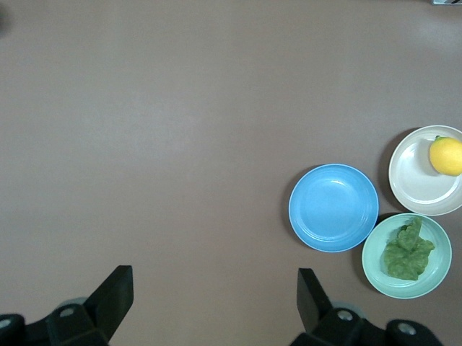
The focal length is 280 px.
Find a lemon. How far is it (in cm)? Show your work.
Pixel: (447, 156)
Edge pixels: (445, 137), (445, 174)
Size in the image = 174 − 137 = 37 px
True size ≈ 7.8 cm
Depth = focal length × true size ÷ size in the image = 280 × 7.8 ÷ 37 = 59.0 cm
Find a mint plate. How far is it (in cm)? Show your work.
Pixel: (433, 285)
Edge pixels: (406, 213), (406, 298)
Size in the image = 298 − 213 = 85 px
True size ≈ 19.6 cm
Depth = focal length × true size ÷ size in the image = 280 × 19.6 ÷ 85 = 64.6 cm
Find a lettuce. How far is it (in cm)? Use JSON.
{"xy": [408, 249], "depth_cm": 62.4}
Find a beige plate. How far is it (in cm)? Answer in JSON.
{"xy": [415, 181], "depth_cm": 61.9}
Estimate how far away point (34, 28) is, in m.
0.622
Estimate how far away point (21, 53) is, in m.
0.627
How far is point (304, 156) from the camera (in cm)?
63.0
